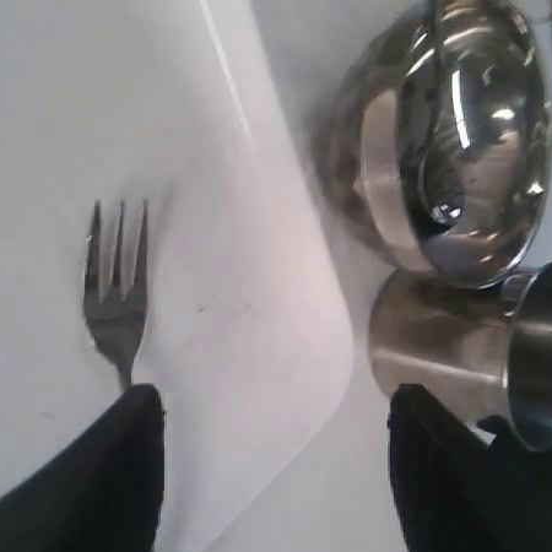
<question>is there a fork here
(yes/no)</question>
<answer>Yes</answer>
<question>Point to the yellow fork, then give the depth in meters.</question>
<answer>I can't answer that: there isn't a yellow fork in the photo.</answer>
